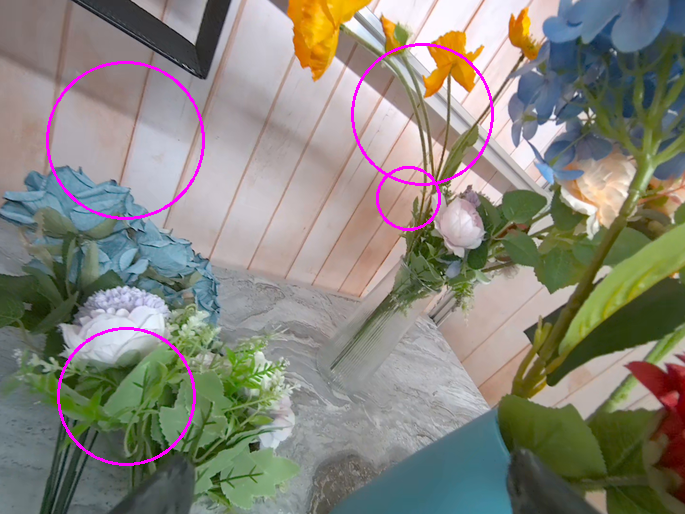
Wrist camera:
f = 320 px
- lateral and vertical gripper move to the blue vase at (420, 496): 5.5 centimetres right, 14.7 centimetres down
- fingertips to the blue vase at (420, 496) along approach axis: 8.3 centimetres
